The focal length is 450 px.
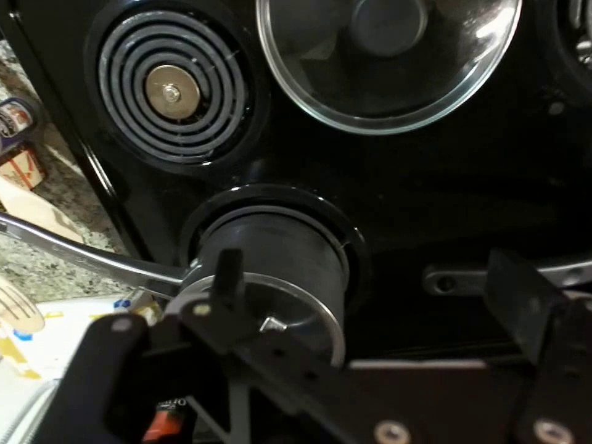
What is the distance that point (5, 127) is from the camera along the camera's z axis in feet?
1.563

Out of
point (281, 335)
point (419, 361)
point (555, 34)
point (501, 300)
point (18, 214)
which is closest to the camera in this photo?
point (281, 335)

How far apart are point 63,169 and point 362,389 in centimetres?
59.5

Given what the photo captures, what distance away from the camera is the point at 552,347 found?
9.6 centimetres

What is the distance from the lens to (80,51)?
0.437 m

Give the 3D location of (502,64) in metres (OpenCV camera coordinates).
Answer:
(0.183, -0.140, 0.406)

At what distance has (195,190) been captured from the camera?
1.672ft

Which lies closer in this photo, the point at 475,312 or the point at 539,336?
the point at 539,336

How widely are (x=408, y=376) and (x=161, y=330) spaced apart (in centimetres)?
6.1

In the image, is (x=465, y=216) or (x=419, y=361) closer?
(x=465, y=216)

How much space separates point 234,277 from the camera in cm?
13.5

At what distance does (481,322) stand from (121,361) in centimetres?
55.6

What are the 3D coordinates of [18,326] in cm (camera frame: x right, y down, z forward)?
(-31.9, 12.0, 51.0)

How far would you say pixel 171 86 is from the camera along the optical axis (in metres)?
0.434

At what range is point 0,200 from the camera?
466 mm

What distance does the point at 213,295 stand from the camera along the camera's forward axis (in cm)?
12.6

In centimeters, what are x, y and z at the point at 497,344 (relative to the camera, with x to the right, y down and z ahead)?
(25.2, 15.3, 57.2)

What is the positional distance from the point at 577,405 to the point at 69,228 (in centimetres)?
49.9

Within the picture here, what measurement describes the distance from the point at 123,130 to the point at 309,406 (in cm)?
45.1

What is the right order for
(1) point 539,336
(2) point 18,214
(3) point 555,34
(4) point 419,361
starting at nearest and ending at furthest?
(1) point 539,336, (3) point 555,34, (2) point 18,214, (4) point 419,361

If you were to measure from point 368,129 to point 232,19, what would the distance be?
158mm

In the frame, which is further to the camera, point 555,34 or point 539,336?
point 555,34

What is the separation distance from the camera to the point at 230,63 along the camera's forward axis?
1.367 ft
